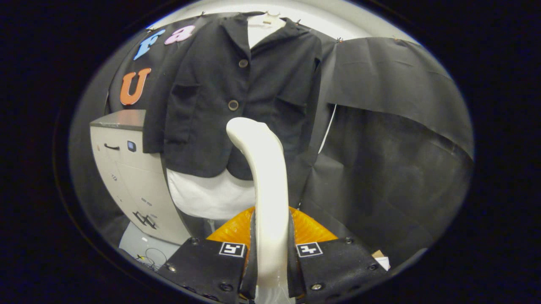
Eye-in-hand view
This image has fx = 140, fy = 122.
> Depth of the white shirt at [203, 196] from the viewer? A rough figure will do. Tell me briefly.
32 centimeters.
> Which of point [224, 164] and point [365, 84] is the camera farther from? Tell me briefly.
Point [365, 84] is further.
> Tell me how far into the scene point [236, 111] sits, measured from the camera. A rough figure will do. Tell me briefly.
Estimated at 29 centimeters.
> Give me the direct distance from point [172, 100] to the white shirt at [203, 196]. A rough figure will do. Tell me briefly.
Straight line: 29 centimeters.
